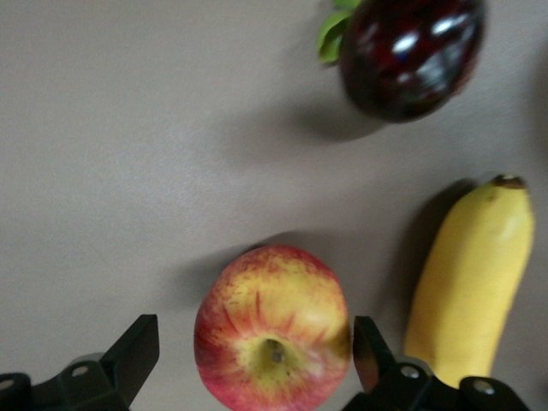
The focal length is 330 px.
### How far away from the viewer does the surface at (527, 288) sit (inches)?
7.4

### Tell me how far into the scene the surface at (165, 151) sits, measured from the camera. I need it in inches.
7.2

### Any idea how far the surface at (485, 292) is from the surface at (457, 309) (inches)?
0.6

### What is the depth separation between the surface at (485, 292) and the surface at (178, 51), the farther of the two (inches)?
0.9

